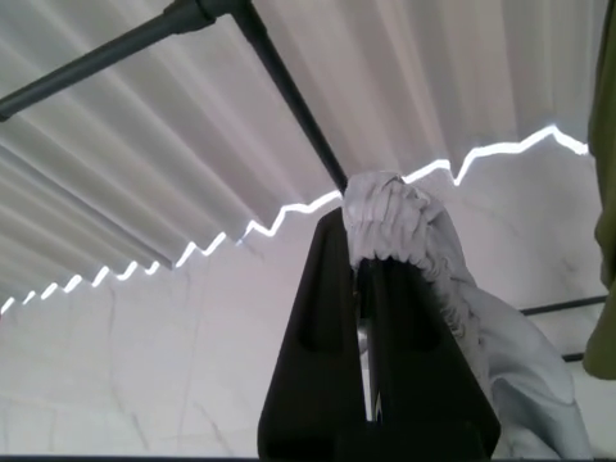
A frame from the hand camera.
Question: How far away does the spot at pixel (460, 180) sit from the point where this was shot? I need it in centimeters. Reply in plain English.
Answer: Looking through the camera, the spot at pixel (460, 180) is about 152.5 centimeters away.

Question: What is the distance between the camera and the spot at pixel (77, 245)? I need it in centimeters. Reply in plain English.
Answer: From where the picture was taken, the spot at pixel (77, 245) is about 186.4 centimeters away.

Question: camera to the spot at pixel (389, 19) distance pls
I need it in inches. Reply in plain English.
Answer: The z-distance from the camera to the spot at pixel (389, 19) is 43.8 inches.

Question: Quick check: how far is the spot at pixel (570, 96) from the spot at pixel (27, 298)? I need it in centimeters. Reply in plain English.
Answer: Measured point to point, the spot at pixel (570, 96) and the spot at pixel (27, 298) are 265.6 centimeters apart.

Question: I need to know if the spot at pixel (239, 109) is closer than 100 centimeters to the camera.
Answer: No

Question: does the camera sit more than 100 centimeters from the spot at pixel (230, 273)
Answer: Yes

